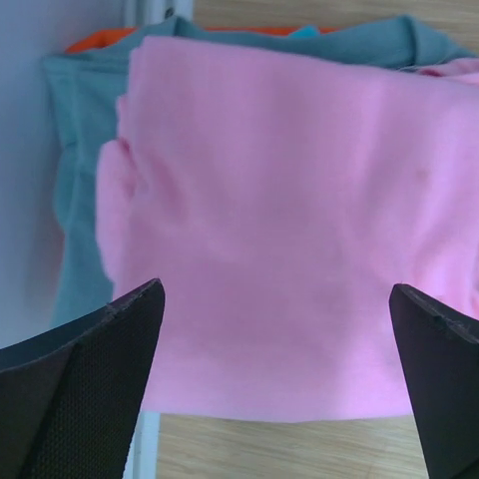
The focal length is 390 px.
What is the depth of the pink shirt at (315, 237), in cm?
19.4
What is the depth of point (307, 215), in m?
0.20
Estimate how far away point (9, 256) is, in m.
0.24
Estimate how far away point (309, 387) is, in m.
0.20
